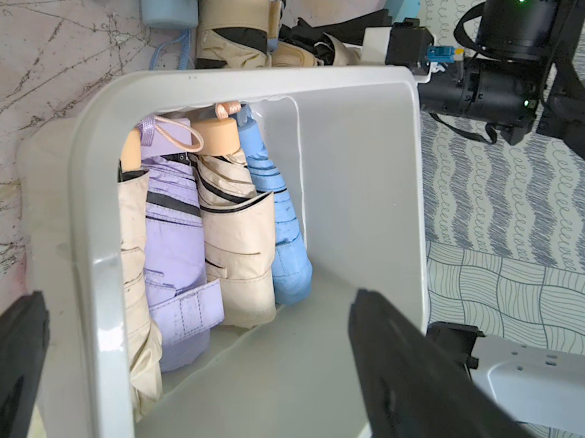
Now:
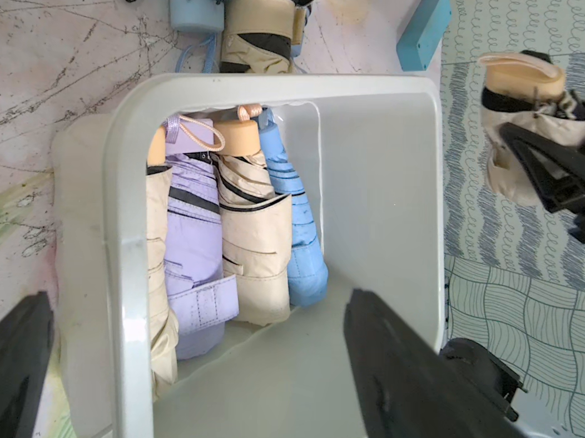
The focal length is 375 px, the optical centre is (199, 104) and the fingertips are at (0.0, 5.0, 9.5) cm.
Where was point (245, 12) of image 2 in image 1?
[219, 6]
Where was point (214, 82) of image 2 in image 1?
[190, 80]
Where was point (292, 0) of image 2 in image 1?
out of view
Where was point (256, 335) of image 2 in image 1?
[242, 339]
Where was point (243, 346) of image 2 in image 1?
[230, 351]
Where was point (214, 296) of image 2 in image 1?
[198, 302]
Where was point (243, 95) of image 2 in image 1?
[221, 92]
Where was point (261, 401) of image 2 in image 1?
[250, 407]
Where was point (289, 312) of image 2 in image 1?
[275, 312]
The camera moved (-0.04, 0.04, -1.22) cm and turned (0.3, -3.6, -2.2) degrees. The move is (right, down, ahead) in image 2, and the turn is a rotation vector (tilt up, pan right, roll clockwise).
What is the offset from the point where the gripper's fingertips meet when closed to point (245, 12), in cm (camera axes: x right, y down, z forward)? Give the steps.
Same point in image 1: (219, 6)
Lens distortion: small
Without the rotation = (219, 6) rotated by (-0.3, 3.6, 2.2) degrees = (246, 9)
Parallax in y = 9 - 12 = -3 px, too small to triangulate
Depth ≈ 31.3 cm
Right of the camera ≈ 3.9 cm
Down from the camera ≈ -7.2 cm
From the fingertips = (right, down, depth) - fingertips = (3.9, -7.2, 31.3) - (0.0, 5.0, 9.5) = (3.9, -12.2, 21.8) cm
Between the fingers? no
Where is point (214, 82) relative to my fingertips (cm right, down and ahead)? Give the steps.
Same point in image 1: (190, 80)
Lens distortion: small
Without the rotation = (190, 80) rotated by (-0.3, 3.6, 2.2) degrees = (214, 82)
Parallax in x = 214 - 214 = 0 px, too small to triangulate
Depth ≈ 15.1 cm
Right of the camera = (x - centre x) · depth / focal length = (214 - 199) · 15.1 / 375 = 0.6 cm
Down from the camera = (y - centre y) · depth / focal length = (82 - 104) · 15.1 / 375 = -0.9 cm
From the fingertips = (right, down, depth) - fingertips = (0.6, -0.9, 15.1) - (0.0, 5.0, 9.5) = (0.6, -5.9, 5.6) cm
Between the fingers? no
